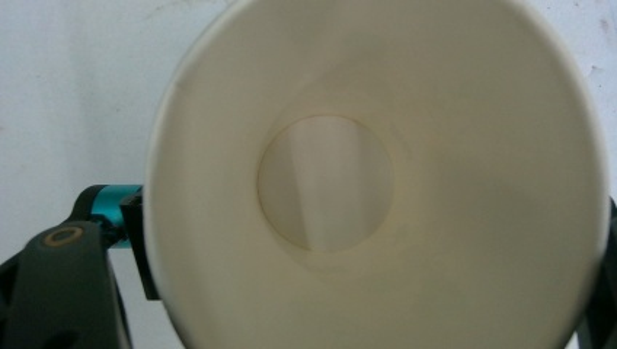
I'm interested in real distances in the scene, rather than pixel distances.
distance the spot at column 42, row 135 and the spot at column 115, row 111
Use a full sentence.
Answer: A string stretched from the spot at column 42, row 135 to the spot at column 115, row 111 would measure 2.9 cm.
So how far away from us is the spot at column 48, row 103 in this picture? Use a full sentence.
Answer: The depth of the spot at column 48, row 103 is 12.1 cm.
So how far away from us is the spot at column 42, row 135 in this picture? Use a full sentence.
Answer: The spot at column 42, row 135 is at a depth of 12.1 cm.
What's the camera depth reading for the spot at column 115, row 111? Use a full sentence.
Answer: The range from the camera to the spot at column 115, row 111 is 12.2 cm.
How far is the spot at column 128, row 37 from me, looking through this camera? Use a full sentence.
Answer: The camera sees the spot at column 128, row 37 at a depth of 12.2 cm.
